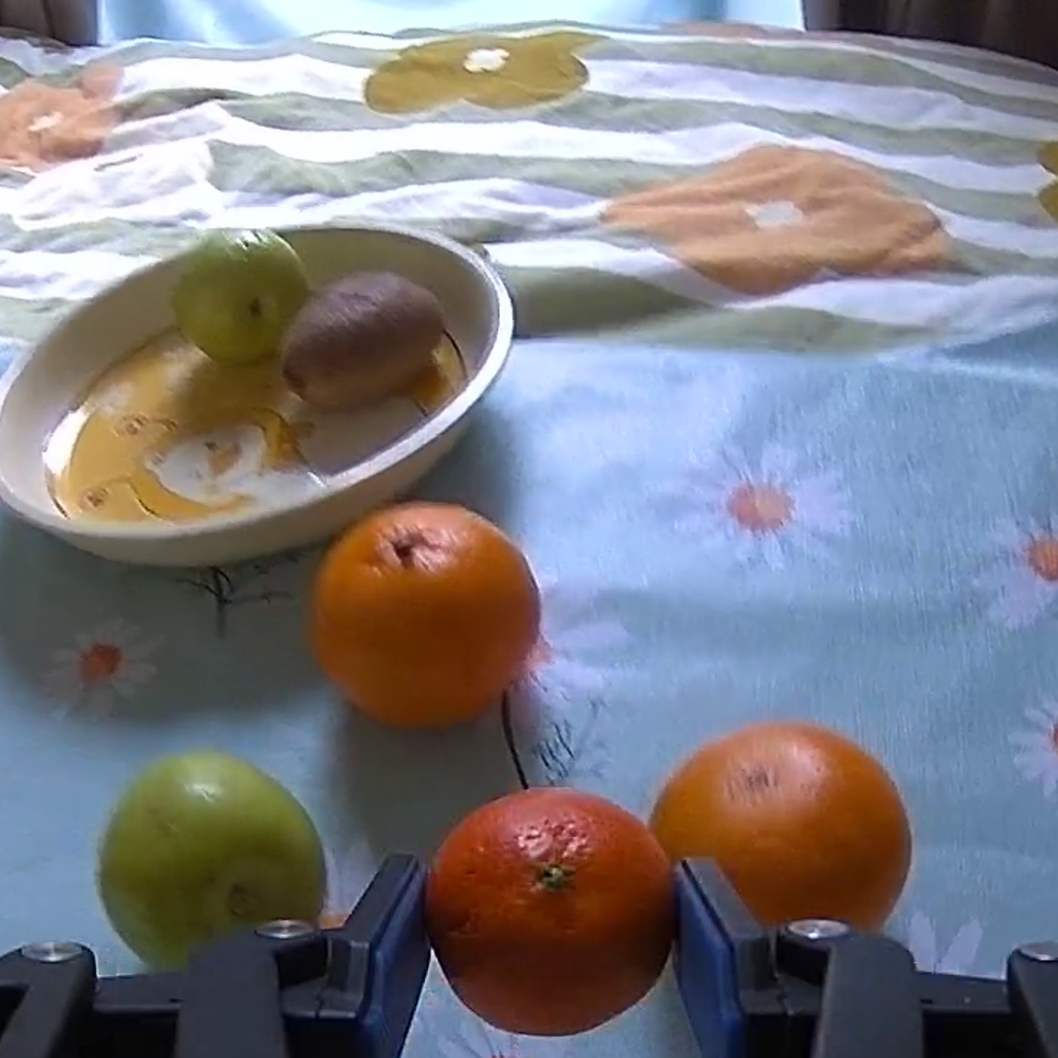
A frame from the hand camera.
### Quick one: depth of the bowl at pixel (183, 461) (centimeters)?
approximately 37.2 cm

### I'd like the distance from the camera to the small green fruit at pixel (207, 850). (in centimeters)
approximately 21.8 cm

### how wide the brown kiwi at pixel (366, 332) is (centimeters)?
approximately 6.1 cm

